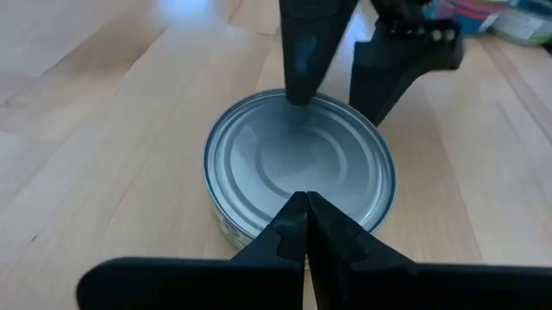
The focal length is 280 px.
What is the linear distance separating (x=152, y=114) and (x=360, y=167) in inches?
5.05

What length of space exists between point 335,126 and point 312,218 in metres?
0.063

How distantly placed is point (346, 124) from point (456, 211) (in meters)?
0.089

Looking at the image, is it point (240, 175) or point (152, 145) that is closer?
point (240, 175)

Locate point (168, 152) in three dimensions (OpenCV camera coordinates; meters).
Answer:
(-0.063, -0.003, 0.159)

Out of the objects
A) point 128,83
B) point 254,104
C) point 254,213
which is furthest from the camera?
point 128,83

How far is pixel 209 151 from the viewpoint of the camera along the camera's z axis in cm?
12.5

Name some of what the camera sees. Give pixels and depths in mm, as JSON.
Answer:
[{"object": "tabletop", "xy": [103, 129], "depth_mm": 161}, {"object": "tin", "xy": [299, 168], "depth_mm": 125}]

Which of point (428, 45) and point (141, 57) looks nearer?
point (428, 45)

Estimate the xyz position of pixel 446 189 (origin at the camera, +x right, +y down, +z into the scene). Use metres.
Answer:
(0.103, 0.019, 0.170)

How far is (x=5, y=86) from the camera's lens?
0.169m

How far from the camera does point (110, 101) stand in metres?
0.174

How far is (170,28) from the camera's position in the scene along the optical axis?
0.228m

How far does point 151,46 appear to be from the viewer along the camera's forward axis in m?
0.210

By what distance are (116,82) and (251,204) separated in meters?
0.138

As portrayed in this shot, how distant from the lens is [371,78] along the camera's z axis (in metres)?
0.168

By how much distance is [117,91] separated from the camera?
179 mm

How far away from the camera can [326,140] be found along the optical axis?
13.3 cm
